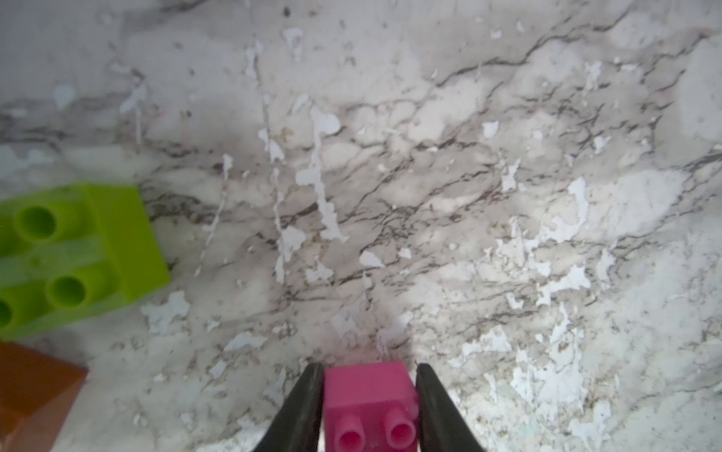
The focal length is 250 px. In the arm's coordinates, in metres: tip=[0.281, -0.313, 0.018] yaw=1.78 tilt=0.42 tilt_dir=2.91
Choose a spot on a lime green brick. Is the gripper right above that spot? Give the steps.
Lime green brick: at (81, 258)
Spot straight below the gripper: (364, 374)
Offset right in the picture ≈ -0.079 m
Offset up in the picture ≈ 0.046 m
Picture right, in the arm's axes = (cos(yaw), sin(yaw)) = (cos(1.78), sin(1.78)) = (-0.208, 0.978)
Picture up, in the arm's axes = (-sin(yaw), cos(yaw)) = (-0.978, -0.208)
Move = offset right × picture right + offset up × picture up = -0.079 × (-0.208, 0.978) + 0.046 × (-0.978, -0.208) = (-0.029, -0.087) m
New position = tip + move = (0.281, -0.313) + (-0.029, -0.087) = (0.252, -0.400) m
Distance to move = √((-0.029)² + (-0.087)²) = 0.092 m
Lined up (within 0.02 m)? 0.092 ≥ 0.02, so no
